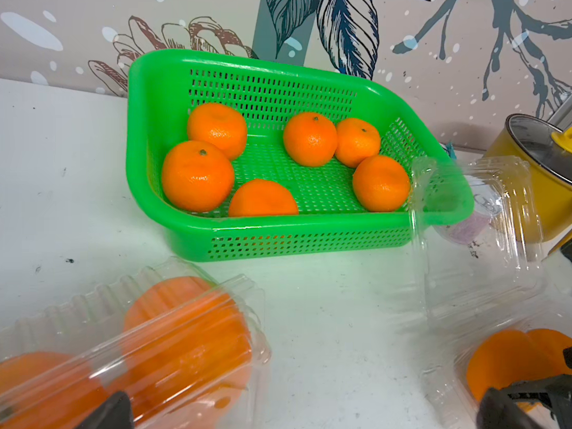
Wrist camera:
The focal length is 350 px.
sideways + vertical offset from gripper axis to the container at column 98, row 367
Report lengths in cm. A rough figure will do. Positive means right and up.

[-9, -4]

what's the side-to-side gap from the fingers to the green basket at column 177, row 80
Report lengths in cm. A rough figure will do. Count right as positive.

-15

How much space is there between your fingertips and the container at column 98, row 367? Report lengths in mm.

113

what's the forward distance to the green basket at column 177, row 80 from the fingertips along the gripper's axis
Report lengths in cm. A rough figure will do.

39

